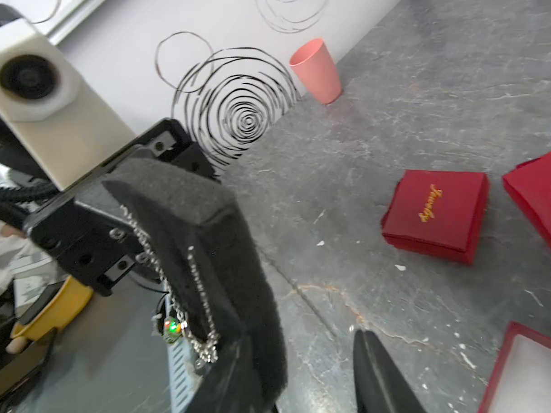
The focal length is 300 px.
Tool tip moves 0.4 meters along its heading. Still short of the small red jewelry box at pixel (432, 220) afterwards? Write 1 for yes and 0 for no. 0
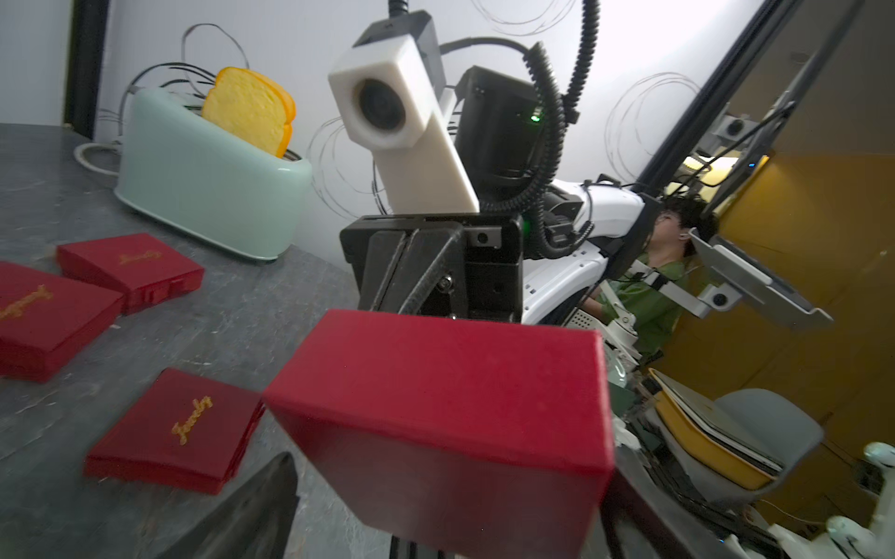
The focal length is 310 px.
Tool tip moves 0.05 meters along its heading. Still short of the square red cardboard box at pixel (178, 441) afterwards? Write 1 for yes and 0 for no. 1
